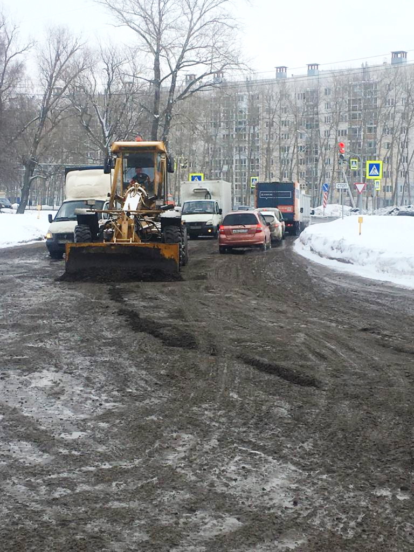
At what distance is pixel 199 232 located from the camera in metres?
33.8

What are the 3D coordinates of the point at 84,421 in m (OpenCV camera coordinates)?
(-0.92, 1.09, 5.28)

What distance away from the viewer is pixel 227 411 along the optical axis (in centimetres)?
555

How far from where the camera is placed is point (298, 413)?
5.52 metres

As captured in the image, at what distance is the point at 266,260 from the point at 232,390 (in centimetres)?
1536

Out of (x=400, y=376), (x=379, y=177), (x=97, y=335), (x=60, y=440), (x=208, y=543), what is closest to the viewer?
(x=208, y=543)

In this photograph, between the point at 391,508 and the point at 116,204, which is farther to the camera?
the point at 116,204

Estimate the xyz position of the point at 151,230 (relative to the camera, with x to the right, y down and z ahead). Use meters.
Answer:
(-1.40, -1.14, 17.77)

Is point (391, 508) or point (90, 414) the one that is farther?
point (90, 414)

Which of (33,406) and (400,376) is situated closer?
(33,406)

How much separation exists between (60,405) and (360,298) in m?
7.87

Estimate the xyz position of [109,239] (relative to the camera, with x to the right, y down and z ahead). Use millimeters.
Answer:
(-2420, -905, 17578)

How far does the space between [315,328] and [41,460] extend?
5.46 m

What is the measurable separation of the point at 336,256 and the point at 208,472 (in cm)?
1755

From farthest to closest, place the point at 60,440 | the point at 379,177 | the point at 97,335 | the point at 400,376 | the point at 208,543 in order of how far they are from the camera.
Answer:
1. the point at 379,177
2. the point at 97,335
3. the point at 400,376
4. the point at 60,440
5. the point at 208,543

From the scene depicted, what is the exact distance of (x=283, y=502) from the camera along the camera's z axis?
386 cm

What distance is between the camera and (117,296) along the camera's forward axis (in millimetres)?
12406

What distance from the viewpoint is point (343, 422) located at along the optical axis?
5.28m

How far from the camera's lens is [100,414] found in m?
5.46

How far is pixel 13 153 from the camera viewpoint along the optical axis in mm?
58188

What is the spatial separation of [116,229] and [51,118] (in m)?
48.3

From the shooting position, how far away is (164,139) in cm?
4856

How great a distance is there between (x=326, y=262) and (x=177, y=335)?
1236 centimetres
